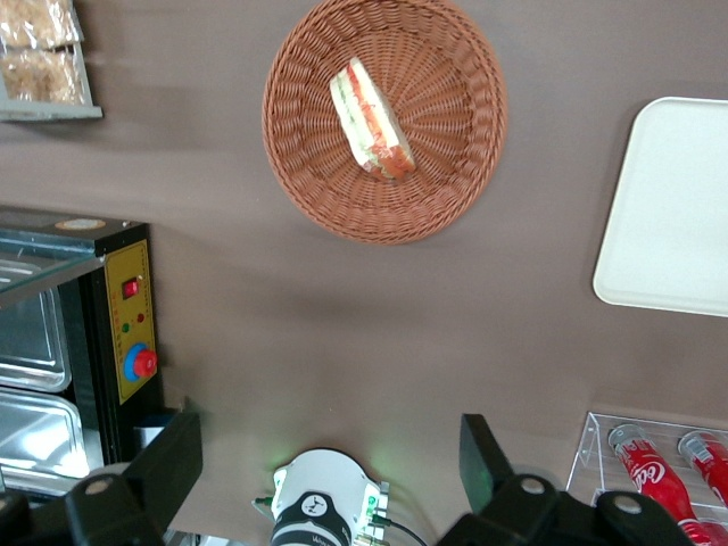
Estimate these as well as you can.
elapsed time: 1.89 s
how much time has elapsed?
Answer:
1.89 seconds have elapsed.
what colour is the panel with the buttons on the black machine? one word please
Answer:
yellow
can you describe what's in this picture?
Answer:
a grey-brown surface seen from above with a wrapped sandwich in a wicker basket, a white tray, a black machine with a button panel, some red drink bottles in a clear holder and parts of robot equipment along the bottom.
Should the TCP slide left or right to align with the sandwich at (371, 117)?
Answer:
right
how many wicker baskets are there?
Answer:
there is one wicker basket.
